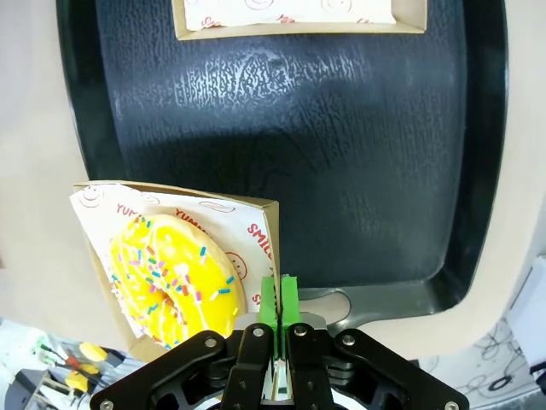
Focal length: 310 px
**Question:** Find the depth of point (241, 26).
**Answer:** 151 millimetres

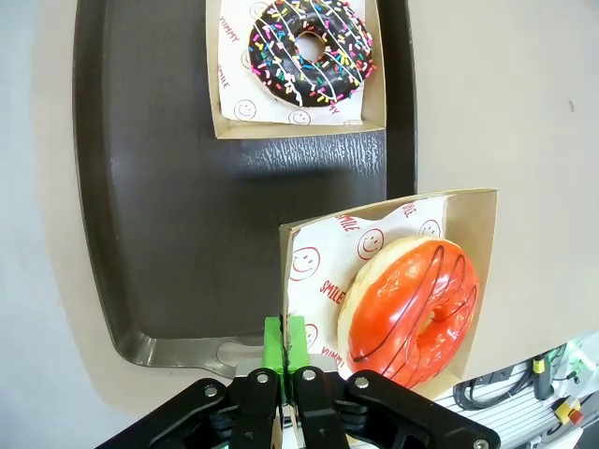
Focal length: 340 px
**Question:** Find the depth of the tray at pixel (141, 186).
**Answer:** 280 millimetres

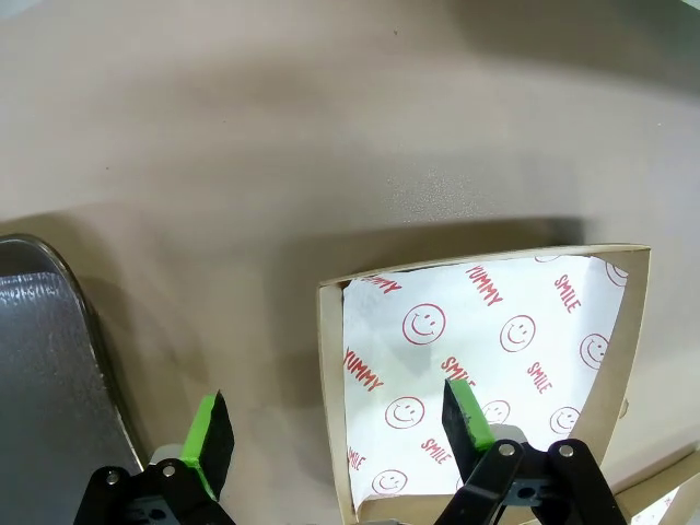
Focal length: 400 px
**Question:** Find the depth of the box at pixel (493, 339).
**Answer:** 166 millimetres

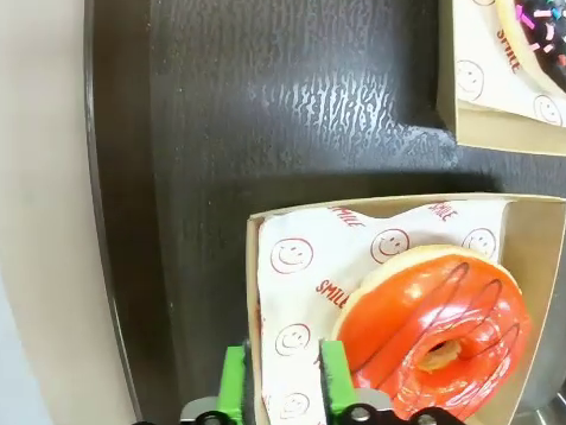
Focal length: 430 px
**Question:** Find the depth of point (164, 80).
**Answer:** 165 millimetres

